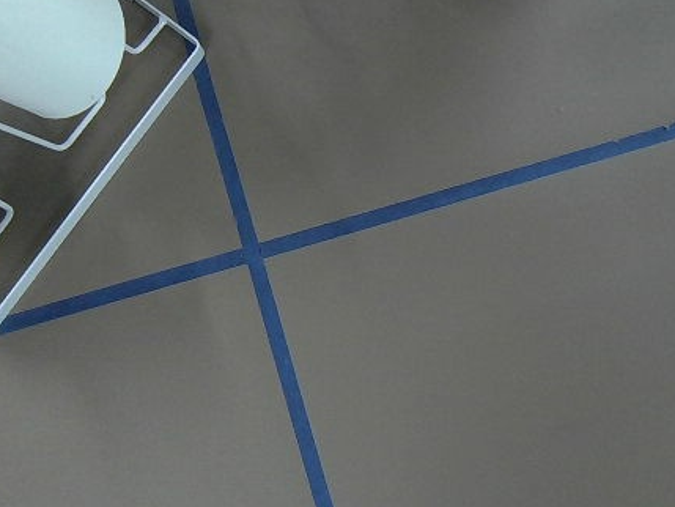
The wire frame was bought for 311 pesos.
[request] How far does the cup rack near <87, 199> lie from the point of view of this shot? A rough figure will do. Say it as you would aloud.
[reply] four hundred fifty-three millimetres
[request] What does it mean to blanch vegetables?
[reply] Boil briefly, then cool in ice water
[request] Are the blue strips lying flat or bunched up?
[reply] The blue strips are lying flat on the surface.
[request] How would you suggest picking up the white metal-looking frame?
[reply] Grip its outer bar and keep it level
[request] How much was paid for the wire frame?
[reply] It cost 311 pesos.
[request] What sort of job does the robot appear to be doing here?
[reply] Possibly placing or removing rack items
